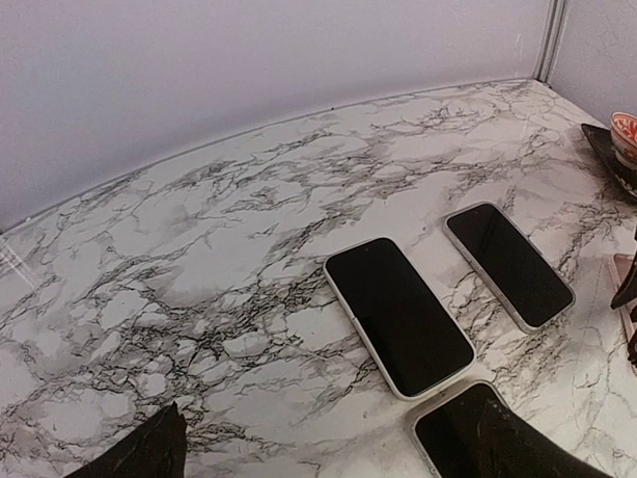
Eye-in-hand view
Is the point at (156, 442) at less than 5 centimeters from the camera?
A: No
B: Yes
A
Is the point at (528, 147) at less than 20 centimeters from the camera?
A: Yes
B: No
B
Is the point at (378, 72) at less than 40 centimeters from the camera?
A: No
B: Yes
A
